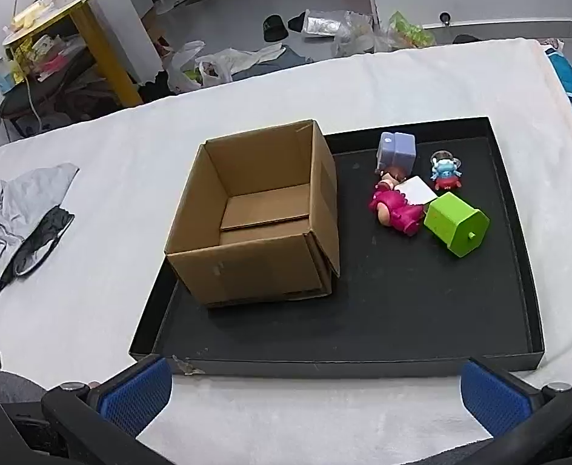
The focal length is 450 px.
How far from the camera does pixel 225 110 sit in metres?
0.833

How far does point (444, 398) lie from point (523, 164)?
1.051 feet

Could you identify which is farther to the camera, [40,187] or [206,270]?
[40,187]

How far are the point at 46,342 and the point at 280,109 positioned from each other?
1.771 ft

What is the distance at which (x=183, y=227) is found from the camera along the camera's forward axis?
49.9 centimetres

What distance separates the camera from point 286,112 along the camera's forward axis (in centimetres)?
75.7

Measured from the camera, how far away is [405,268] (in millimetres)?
476

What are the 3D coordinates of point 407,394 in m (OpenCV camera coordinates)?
(0.111, 0.150, 0.389)

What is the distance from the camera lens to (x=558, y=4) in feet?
4.483

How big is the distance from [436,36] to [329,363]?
1.570 meters

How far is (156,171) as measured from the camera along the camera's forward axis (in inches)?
30.53

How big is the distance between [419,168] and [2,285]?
2.408 feet

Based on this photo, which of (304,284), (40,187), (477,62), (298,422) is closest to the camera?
(298,422)

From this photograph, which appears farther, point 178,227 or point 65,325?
point 65,325

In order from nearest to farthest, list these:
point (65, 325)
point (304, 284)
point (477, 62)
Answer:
point (304, 284) → point (65, 325) → point (477, 62)

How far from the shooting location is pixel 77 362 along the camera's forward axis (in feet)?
1.773

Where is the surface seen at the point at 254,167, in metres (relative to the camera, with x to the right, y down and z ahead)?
(-0.042, -0.086, 0.592)

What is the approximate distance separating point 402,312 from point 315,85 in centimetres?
49.6

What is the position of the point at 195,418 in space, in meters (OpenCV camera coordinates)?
(-0.098, 0.195, 0.443)

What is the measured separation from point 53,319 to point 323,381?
1.424 feet

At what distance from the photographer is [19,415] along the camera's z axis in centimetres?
7.7

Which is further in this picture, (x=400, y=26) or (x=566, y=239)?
(x=400, y=26)

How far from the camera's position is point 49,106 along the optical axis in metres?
1.633
